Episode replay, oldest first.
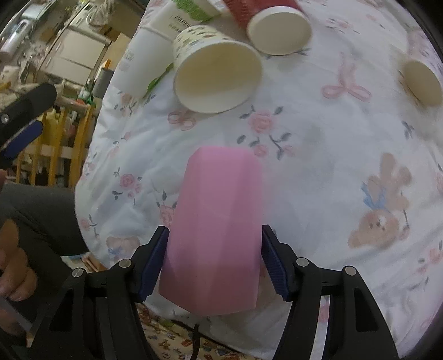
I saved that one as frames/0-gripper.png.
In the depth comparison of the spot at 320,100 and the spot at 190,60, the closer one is the spot at 190,60.
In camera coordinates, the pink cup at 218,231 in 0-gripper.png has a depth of 3.3 in.
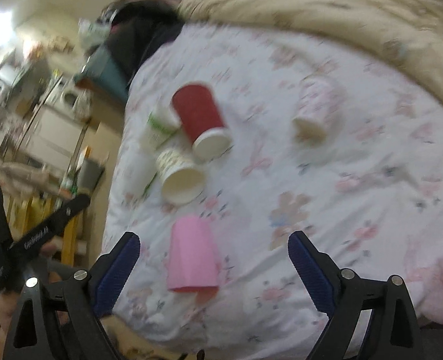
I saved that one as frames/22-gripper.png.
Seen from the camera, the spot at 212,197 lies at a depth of 11.9 in.
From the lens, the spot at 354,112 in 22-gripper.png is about 9.1 in away.
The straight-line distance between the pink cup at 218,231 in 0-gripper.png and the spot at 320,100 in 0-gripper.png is 5.1 in.
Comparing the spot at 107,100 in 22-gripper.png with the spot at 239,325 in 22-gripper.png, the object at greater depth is the spot at 107,100 in 22-gripper.png.
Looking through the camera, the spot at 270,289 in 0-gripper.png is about 4.3 in away.
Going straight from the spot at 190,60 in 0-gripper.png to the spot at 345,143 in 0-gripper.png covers 4.9 in.
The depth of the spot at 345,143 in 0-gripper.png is 4.2 in.
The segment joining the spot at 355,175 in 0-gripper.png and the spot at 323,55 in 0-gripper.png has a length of 4.6 in.
